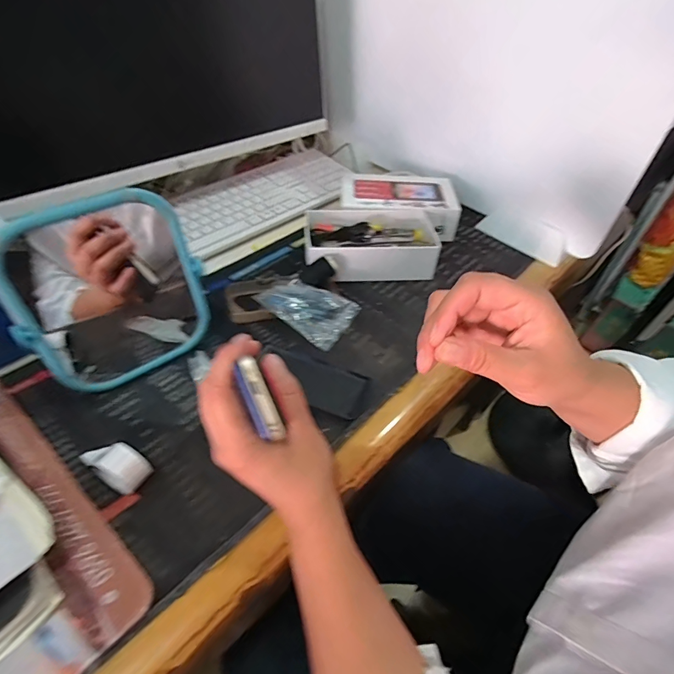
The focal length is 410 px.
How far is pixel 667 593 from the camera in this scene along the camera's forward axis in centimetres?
22.6

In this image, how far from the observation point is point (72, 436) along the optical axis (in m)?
0.37

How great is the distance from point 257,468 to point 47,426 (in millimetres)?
239

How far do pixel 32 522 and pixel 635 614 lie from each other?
1.257 ft

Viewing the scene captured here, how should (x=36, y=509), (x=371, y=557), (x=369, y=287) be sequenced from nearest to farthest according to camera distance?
(x=36, y=509) < (x=371, y=557) < (x=369, y=287)

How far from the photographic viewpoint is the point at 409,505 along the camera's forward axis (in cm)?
47.3

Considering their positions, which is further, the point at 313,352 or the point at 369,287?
the point at 369,287

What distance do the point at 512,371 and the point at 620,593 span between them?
147mm

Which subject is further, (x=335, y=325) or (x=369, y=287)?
(x=369, y=287)

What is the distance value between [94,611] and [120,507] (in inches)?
2.82

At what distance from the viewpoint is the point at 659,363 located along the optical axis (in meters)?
0.33

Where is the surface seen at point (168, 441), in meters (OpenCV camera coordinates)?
(-0.154, 0.095, 0.377)

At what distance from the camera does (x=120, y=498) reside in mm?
335

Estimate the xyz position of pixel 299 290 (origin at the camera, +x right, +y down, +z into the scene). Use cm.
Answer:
(-4.3, -5.5, 48.3)

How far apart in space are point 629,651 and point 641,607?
0.081ft

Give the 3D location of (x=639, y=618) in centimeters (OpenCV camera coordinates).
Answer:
(17.0, 15.8, 22.8)

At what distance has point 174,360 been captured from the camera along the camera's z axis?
43.3cm

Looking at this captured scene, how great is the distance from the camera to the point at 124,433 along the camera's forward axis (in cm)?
38.0

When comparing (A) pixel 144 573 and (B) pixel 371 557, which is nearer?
(A) pixel 144 573

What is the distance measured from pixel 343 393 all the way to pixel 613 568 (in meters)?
0.24

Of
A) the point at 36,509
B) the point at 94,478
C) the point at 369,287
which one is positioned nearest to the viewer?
the point at 36,509

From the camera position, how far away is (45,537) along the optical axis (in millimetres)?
282

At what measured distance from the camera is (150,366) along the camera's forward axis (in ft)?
1.40
